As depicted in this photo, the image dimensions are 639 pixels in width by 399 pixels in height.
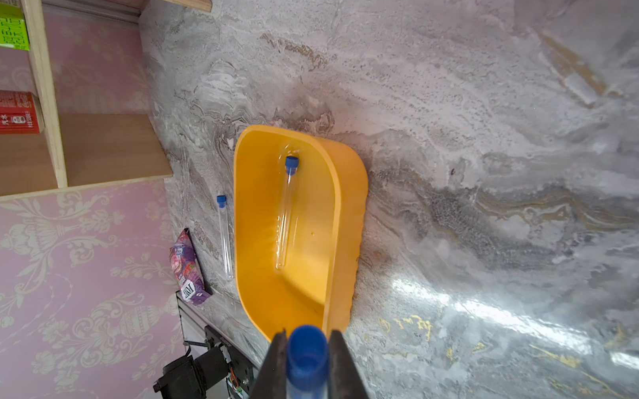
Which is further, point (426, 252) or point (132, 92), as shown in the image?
point (132, 92)

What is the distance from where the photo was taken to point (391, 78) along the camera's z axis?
0.784 ft

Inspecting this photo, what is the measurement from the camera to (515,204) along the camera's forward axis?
0.20 meters

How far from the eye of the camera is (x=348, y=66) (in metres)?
0.27

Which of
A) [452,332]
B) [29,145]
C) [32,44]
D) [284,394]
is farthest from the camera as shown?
[29,145]

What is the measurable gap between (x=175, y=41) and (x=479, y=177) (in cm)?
58.4

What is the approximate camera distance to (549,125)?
0.583 ft

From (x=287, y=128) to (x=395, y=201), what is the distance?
16.5 centimetres

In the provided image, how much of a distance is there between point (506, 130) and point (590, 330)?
0.432 ft

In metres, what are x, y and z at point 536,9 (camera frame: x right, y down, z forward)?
(0.134, -0.110, 0.171)

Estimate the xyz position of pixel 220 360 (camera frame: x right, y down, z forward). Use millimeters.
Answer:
(-217, 329, 576)

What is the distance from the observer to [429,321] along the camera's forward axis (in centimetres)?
25.7

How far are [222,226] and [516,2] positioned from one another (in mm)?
488

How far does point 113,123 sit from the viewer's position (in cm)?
63.2

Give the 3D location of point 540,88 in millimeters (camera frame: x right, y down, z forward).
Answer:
(140, -66, 177)

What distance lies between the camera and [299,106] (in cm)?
32.0

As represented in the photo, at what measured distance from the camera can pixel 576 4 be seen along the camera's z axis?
0.527 ft

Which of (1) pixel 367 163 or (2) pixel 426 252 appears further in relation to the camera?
(1) pixel 367 163

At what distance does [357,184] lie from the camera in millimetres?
245

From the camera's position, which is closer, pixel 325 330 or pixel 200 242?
pixel 325 330

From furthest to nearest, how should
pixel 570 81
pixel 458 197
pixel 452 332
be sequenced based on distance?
1. pixel 452 332
2. pixel 458 197
3. pixel 570 81

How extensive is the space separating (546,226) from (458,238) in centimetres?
5.6

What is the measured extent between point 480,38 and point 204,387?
2.210 feet
